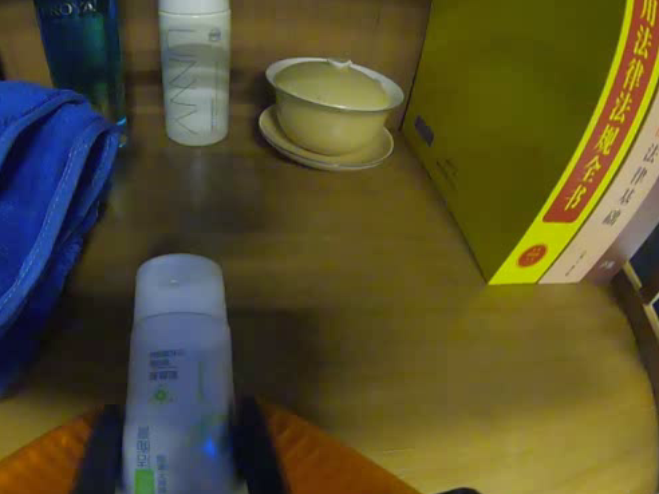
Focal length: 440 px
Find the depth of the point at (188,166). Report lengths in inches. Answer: 11.6 in
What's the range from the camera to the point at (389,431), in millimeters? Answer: 196 mm
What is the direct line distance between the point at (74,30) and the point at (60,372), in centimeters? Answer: 22.8 cm
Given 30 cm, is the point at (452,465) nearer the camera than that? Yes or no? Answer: yes
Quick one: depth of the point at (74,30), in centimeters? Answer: 20.0 cm
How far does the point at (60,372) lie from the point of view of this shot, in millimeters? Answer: 175 mm
